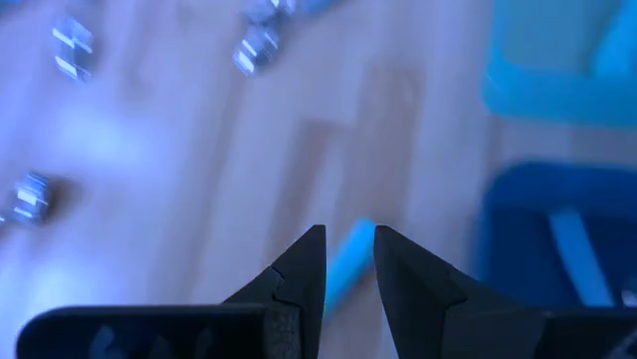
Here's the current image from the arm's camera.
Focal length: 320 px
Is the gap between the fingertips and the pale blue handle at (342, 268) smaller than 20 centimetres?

yes

